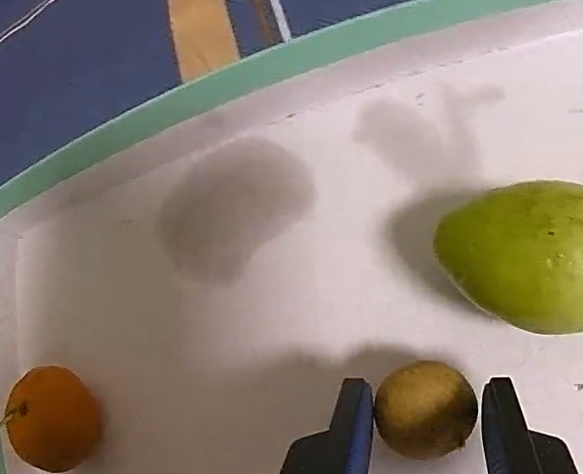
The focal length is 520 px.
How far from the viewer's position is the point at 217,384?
0.514 feet

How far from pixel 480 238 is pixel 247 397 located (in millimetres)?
84

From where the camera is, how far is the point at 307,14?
0.624ft

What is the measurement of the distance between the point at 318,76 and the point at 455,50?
0.154 feet

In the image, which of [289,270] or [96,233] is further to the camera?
[96,233]

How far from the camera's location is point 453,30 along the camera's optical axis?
0.503 feet

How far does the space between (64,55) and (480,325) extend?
23.5cm

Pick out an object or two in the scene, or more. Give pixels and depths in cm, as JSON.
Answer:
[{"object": "small yellow-brown fruit", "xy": [427, 421], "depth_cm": 11.0}, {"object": "green mango", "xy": [540, 255], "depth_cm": 10.3}]

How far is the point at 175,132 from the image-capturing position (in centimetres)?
18.0

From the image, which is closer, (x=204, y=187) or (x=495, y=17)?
(x=495, y=17)

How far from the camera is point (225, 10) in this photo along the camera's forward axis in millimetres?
205

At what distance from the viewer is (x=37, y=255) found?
0.202 metres

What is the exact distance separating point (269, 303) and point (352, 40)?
0.086m

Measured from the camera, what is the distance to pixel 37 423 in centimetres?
14.6

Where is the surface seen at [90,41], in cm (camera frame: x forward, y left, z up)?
(23.6, 10.6, 9.6)

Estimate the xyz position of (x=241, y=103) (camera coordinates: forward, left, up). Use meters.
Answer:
(0.173, 0.018, 0.045)

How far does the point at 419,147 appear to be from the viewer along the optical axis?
0.158 m

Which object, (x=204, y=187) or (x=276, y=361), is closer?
(x=276, y=361)
